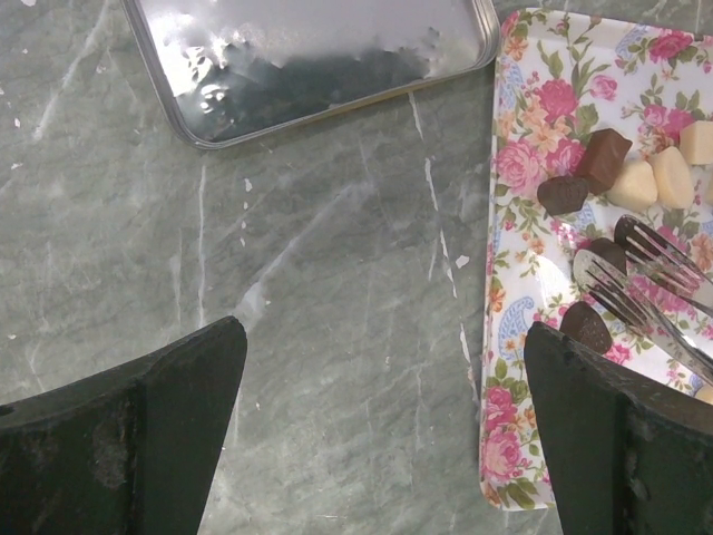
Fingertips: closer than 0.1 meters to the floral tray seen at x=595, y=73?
Nope.

